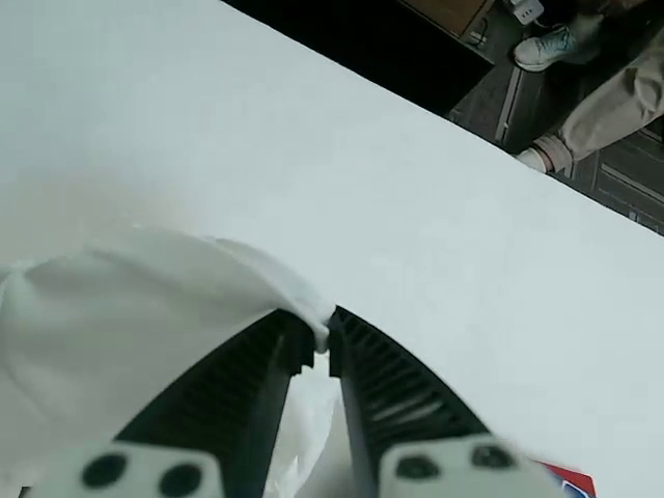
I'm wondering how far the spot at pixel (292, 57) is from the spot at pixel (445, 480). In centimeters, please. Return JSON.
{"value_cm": 33.0}

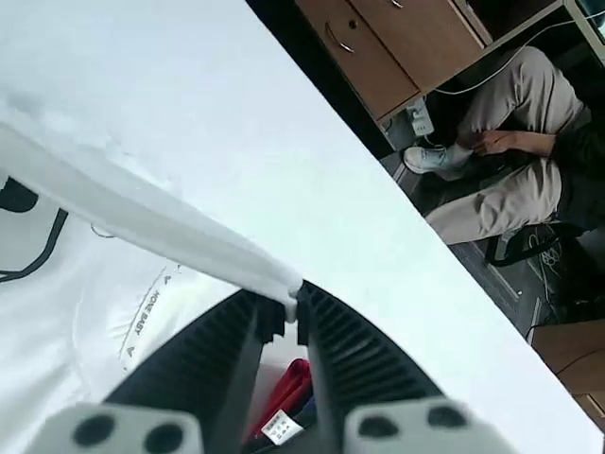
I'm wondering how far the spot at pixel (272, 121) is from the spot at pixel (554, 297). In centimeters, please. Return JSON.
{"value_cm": 193.7}

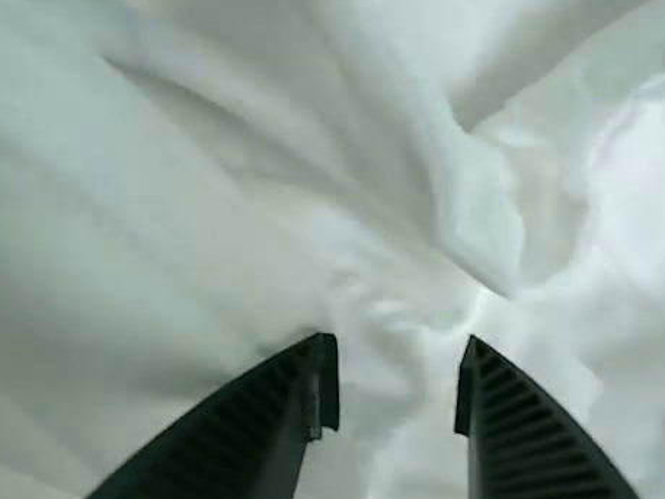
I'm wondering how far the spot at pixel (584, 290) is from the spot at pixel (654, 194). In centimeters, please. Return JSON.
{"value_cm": 2.6}

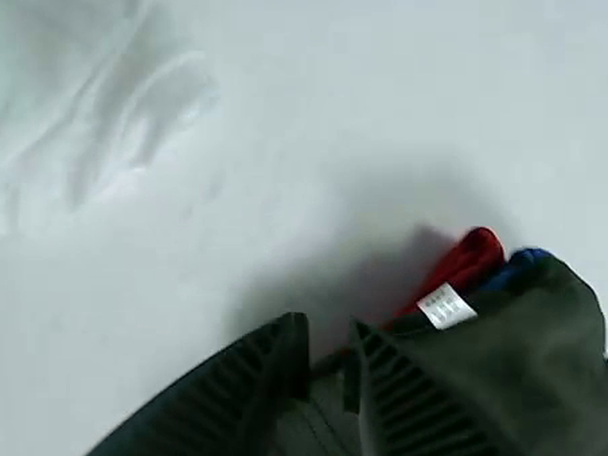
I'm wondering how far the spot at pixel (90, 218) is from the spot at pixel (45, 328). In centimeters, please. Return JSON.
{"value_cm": 4.5}

